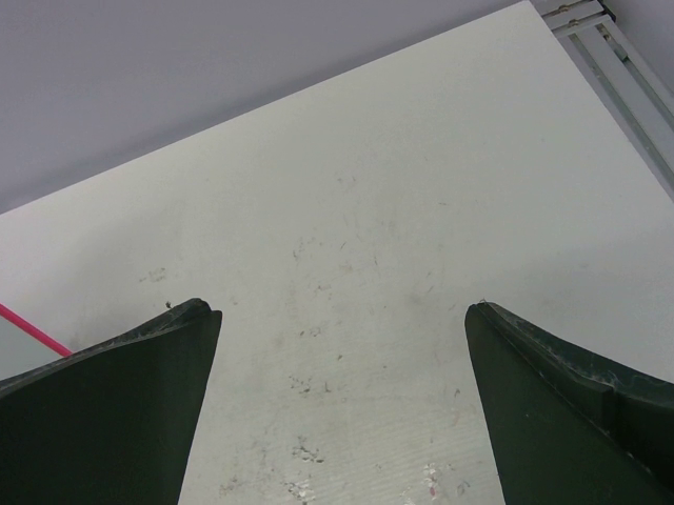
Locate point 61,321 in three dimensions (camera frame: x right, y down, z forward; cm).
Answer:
(-32.7, 8.2, 54.8)

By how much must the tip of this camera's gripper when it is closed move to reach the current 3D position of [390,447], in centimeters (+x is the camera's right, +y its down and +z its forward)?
(4.1, 13.7, 21.2)

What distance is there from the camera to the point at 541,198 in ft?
1.370

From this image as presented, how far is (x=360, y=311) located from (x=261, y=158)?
0.814 feet

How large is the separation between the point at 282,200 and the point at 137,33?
24.8 centimetres

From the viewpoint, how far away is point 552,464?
0.286ft

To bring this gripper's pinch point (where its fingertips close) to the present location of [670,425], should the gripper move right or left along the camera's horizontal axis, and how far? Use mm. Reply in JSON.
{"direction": "right", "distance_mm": 40}

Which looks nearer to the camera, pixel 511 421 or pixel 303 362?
pixel 511 421

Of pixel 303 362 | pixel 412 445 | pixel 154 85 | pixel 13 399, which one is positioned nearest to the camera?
pixel 13 399

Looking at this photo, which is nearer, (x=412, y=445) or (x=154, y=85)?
(x=412, y=445)

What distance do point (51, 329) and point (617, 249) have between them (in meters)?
0.607

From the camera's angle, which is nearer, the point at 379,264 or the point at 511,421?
the point at 511,421

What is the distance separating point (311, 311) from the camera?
44.2 cm

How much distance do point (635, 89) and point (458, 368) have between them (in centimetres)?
34.1

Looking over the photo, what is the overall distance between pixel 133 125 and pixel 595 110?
56.2 centimetres

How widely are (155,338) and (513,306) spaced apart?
13.24 inches

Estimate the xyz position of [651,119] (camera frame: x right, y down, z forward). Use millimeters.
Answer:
(305, -129, 431)

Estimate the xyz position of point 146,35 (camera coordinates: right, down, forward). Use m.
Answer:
(-0.215, -0.246, 0.518)

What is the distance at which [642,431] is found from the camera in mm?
60

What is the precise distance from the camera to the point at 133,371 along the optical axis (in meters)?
0.092

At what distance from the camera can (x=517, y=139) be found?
1.496 feet

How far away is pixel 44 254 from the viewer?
618 millimetres

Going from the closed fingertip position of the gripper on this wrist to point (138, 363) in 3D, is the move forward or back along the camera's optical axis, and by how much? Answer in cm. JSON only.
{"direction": "back", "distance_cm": 5.6}

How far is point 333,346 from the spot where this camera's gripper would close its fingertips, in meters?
0.276

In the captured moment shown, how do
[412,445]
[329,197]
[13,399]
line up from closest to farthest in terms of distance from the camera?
[13,399] < [412,445] < [329,197]

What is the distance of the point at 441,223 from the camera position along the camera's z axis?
1.443 feet

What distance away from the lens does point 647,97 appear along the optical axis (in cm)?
44.6
